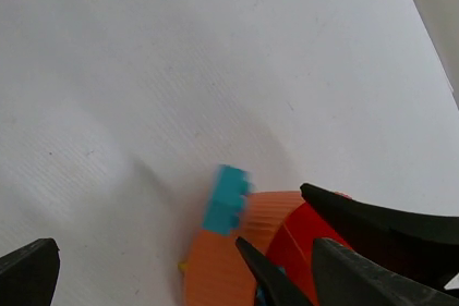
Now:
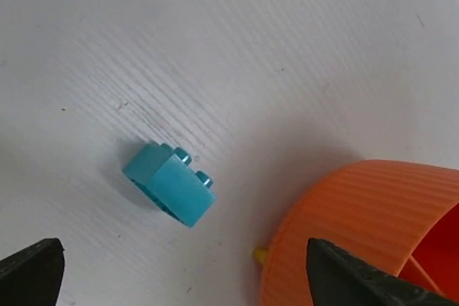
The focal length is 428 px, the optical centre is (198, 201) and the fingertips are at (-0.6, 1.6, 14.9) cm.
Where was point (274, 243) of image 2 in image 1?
[190, 256]
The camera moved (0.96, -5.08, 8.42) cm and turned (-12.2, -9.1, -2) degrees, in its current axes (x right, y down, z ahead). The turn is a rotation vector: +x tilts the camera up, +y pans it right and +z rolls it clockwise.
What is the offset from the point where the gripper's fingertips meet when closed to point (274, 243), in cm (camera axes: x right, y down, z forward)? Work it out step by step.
Same point in image 1: (190, 256)
Lens distortion: small
With the camera's turn undone = (190, 256) rotated by (12.2, 9.1, 2) degrees = (258, 165)
Shift in y = 165 - 243 = -78 px
Pixels from centre = 165 - 201 = -36 px
Depth = (focal length · move down - pixels from centre · move ahead) / shift = (428 · (-5.08) - (-36) · 8.42) / (-78) = (-2174.24 - (-303.12)) / (-78) = -1871.12 / (-78) = 24.0 cm
Right of the camera = (x - centre x) · depth / focal length = (274 - 198) · 24.0 / 428 = 4.3 cm
Down from the camera = (y - centre y) · depth / focal length = (243 - 201) · 24.0 / 428 = 2.4 cm
Offset = (right, down, depth) - fingertips = (4.3, 2.4, 24.0) - (-0.6, 1.6, 14.9) = (4.9, 0.8, 9.1) cm
Between the fingers? no
